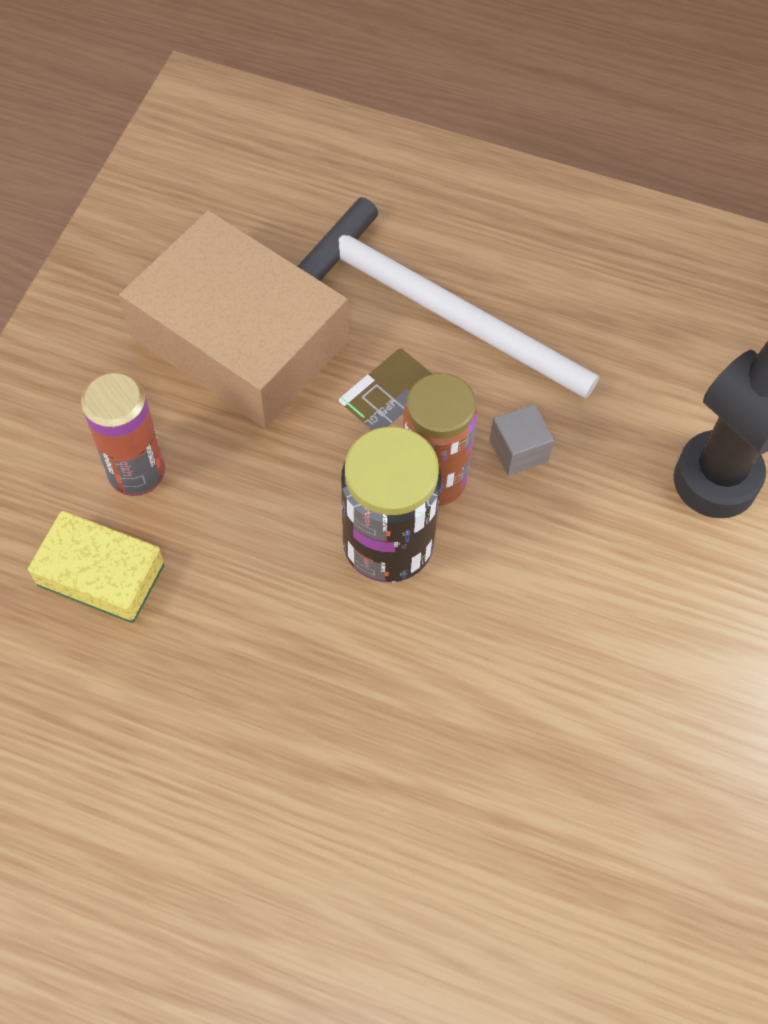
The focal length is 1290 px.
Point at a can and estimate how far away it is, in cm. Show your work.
Pixel: (124, 433)
Edges: (95, 443), (153, 424)
Size in pixels = √((153 − 95)² + (443 − 424)²) = 61 px
True size ≈ 5.2 cm
Distance from the camera = focal length × true size / size in pixels = 1290 × 5.2 / 61 = 110.0 cm
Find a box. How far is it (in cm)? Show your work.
Pixel: (236, 317)
Edges: (155, 260), (318, 372)
Size in pixels = √((318 − 155)² + (372 − 260)²) = 198 px
True size ≈ 18.6 cm
Distance from the camera = focal length × true size / size in pixels = 1290 × 18.6 / 198 = 121.2 cm
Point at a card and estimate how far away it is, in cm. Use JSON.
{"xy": [384, 390], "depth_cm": 124.0}
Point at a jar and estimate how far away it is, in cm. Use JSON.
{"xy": [444, 426], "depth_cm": 106.3}
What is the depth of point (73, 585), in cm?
110.5
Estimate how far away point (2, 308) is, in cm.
209.1
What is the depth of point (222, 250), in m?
1.226
